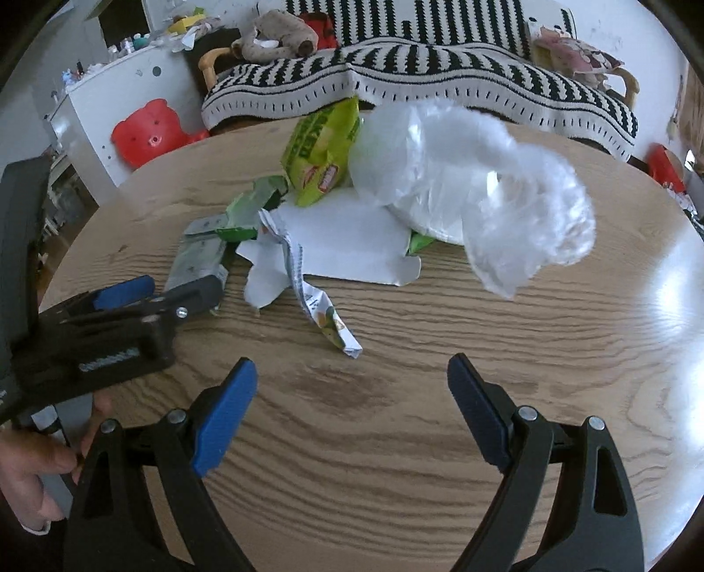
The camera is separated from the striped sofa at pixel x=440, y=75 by 0.562 m.
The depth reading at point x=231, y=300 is 0.170 m.
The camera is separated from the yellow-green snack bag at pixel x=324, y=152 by 0.152 m.
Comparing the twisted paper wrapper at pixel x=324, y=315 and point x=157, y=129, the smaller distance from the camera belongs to the twisted paper wrapper at pixel x=324, y=315.
